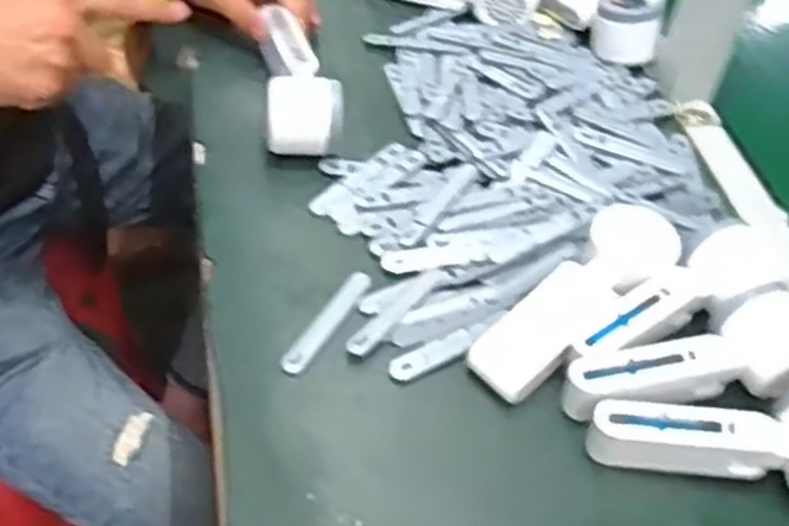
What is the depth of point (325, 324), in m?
0.608
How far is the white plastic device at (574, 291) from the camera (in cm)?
60.7
